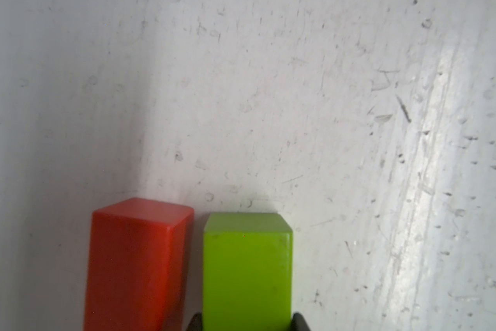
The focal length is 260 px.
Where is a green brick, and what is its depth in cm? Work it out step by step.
Location: (246, 240)
Edges: (203, 313), (290, 314)
Apparent size = sqrt((290 - 203)**2 + (314 - 313)**2) = 87 px
Actual size ~ 2.8 cm
Depth = focal length * actual size / apparent size = 260 * 2.8 / 87 = 8.4 cm
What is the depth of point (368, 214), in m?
0.110
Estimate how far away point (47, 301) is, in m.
0.128
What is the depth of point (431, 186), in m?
0.107
